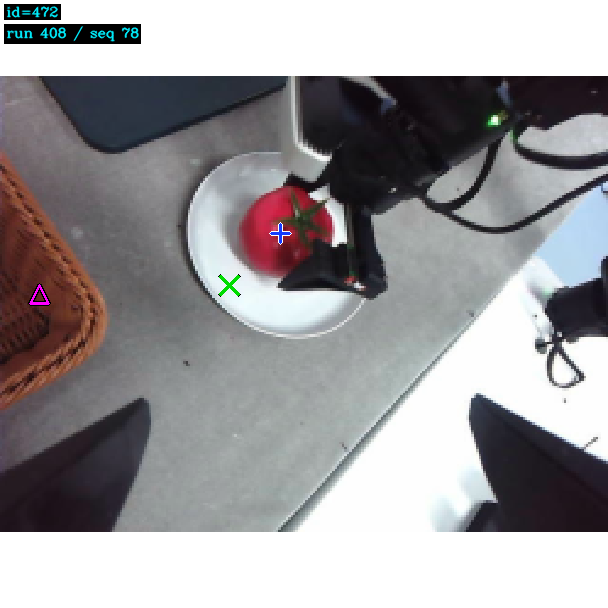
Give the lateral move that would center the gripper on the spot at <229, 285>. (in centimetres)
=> 7.5 left
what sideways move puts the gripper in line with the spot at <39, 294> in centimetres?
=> 19.6 left
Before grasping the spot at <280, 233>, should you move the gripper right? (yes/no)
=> No.
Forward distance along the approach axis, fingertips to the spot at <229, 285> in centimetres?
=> 26.4
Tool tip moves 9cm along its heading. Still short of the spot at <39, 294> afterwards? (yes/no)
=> Yes.
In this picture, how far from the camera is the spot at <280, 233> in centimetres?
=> 36.0
